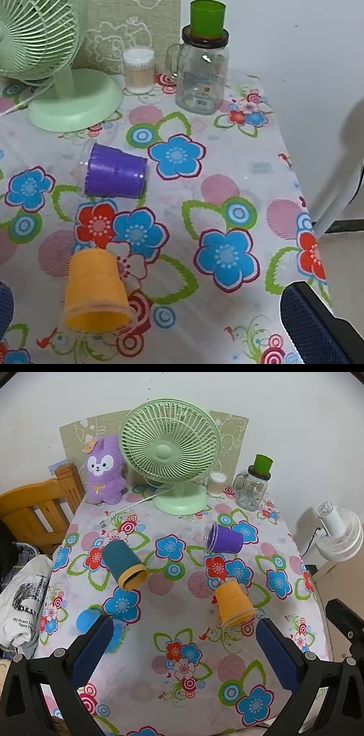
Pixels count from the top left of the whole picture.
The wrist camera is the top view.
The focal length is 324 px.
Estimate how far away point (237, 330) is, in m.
0.322
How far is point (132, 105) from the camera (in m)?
0.558
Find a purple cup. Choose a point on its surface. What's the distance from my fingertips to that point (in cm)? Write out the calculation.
Where the fingertips would meet: pixel (148, 281), depth ≈ 12.9 cm
Purple cup: pixel (116, 172), depth ≈ 39.5 cm
Ahead = object depth - fingertip depth = 39.5 - 12.9 = 26.6 cm
Right of the fingertips ≈ -3.7 cm
Down from the fingertips ≈ -6.1 cm
Distance = √(ahead² + right² + down²) = √(26.6² + (-3.7)² + (-6.1)²) = 27.5 cm
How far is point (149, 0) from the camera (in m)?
0.509
